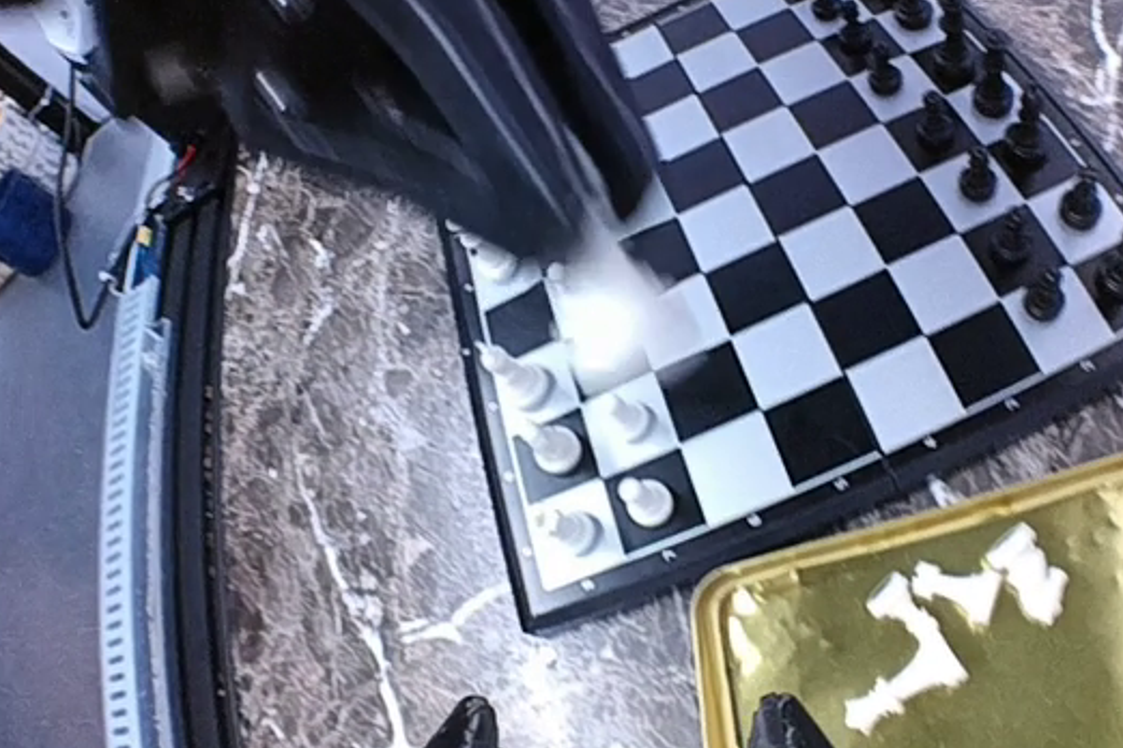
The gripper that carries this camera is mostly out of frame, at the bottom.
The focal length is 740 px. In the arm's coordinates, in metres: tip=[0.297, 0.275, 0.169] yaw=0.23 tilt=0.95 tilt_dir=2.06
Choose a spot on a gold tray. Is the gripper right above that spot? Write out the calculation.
Gold tray: pixel (1096, 742)
Where the gripper would land: (785, 706)
Offset right in the image ≈ 0.105 m
Offset up in the image ≈ -0.026 m
Image right, in the arm's axes = (cos(yaw), sin(yaw)) = (cos(0.23), sin(0.23)) = (0.974, 0.228)
Image up, in the arm's axes = (-sin(yaw), cos(yaw)) = (-0.228, 0.974)
Move = offset right · image right + offset up · image up = 0.105 · (0.974, 0.228) + (-0.026) · (-0.228, 0.974) = (0.108, -0.001) m
New position = tip + move = (0.297, 0.275) + (0.108, -0.001) = (0.405, 0.274) m
Distance to move = √(0.108² + (-0.001)²) = 0.108 m
Lined up (within 0.02 m)? 0.108 ≥ 0.02, so no
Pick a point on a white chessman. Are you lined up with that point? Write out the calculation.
White chessman: pixel (971, 592)
Where the gripper would land: (785, 706)
Offset right in the image ≈ 0.066 m
Offset up in the image ≈ 0.032 m
Image right, in the arm's axes = (cos(yaw), sin(yaw)) = (cos(0.23), sin(0.23)) = (0.974, 0.228)
Image up, in the arm's axes = (-sin(yaw), cos(yaw)) = (-0.228, 0.974)
Move = offset right · image right + offset up · image up = 0.066 · (0.974, 0.228) + 0.032 · (-0.228, 0.974) = (0.057, 0.046) m
New position = tip + move = (0.297, 0.275) + (0.057, 0.046) = (0.354, 0.321) m
Distance to move = √(0.057² + 0.046²) = 0.073 m
Lined up (within 0.02 m)? 0.073 ≥ 0.02, so no
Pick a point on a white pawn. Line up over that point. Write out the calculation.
White pawn: pixel (650, 504)
Where the gripper would land: (785, 706)
Offset right in the image ≈ -0.039 m
Offset up in the image ≈ 0.071 m
Image right, in the arm's axes = (cos(yaw), sin(yaw)) = (cos(0.23), sin(0.23)) = (0.974, 0.228)
Image up, in the arm's axes = (-sin(yaw), cos(yaw)) = (-0.228, 0.974)
Move = offset right · image right + offset up · image up = -0.039 · (0.974, 0.228) + 0.071 · (-0.228, 0.974) = (-0.054, 0.060) m
New position = tip + move = (0.297, 0.275) + (-0.054, 0.060) = (0.243, 0.335) m
Distance to move = √((-0.054)² + 0.060²) = 0.081 m
Lined up before moving (within 0.02 m)? 0.081 ≥ 0.02, so no
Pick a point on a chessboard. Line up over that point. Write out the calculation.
Chessboard: pixel (913, 267)
Where the gripper would land: (785, 706)
Offset right in the image ≈ 0.064 m
Offset up in the image ≈ 0.149 m
Image right, in the arm's axes = (cos(yaw), sin(yaw)) = (cos(0.23), sin(0.23)) = (0.974, 0.228)
Image up, in the arm's axes = (-sin(yaw), cos(yaw)) = (-0.228, 0.974)
Move = offset right · image right + offset up · image up = 0.064 · (0.974, 0.228) + 0.149 · (-0.228, 0.974) = (0.028, 0.160) m
New position = tip + move = (0.297, 0.275) + (0.028, 0.160) = (0.325, 0.435) m
Distance to move = √(0.028² + 0.160²) = 0.162 m
Lined up before moving (within 0.02 m)? 0.162 ≥ 0.02, so no
